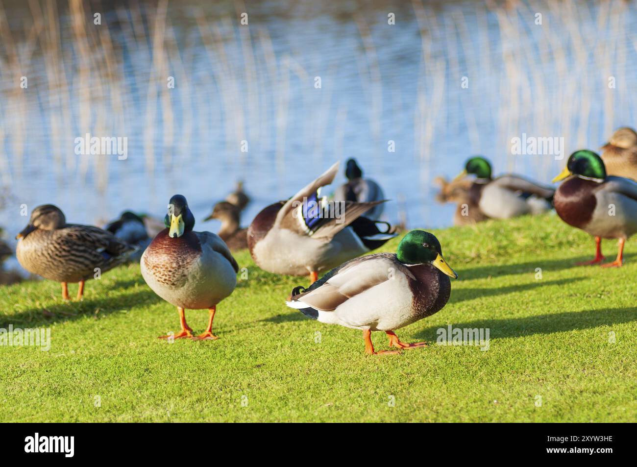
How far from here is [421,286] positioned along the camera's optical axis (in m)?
4.37

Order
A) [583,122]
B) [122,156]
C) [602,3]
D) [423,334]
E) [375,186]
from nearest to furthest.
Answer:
[423,334] < [375,186] < [583,122] < [122,156] < [602,3]

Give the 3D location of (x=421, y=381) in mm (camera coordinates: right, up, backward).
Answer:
(569, -816, -4117)

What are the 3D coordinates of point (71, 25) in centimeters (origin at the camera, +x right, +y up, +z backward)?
(-629, 528, -1900)

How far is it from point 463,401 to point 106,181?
31.1 ft

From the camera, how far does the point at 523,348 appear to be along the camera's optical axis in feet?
14.8

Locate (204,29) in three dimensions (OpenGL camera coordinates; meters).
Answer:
(-2.96, 5.30, -19.39)

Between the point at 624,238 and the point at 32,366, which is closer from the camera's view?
the point at 32,366

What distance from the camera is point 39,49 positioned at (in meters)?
17.9

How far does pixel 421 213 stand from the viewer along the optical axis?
12.5 m

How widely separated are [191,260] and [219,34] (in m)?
13.4

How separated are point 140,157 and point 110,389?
36.3 ft

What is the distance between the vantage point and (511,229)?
7742mm

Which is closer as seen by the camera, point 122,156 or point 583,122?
point 583,122

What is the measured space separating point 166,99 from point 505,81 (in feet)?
24.7

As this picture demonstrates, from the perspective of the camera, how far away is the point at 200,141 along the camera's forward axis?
15445 mm

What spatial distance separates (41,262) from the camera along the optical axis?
623cm

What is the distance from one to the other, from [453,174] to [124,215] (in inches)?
267

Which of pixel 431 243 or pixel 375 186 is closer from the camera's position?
pixel 431 243

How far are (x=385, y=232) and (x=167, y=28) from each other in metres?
15.4

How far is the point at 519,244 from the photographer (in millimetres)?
7246

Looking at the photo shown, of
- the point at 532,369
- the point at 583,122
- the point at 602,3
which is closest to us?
the point at 532,369

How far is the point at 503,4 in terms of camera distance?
20.4m
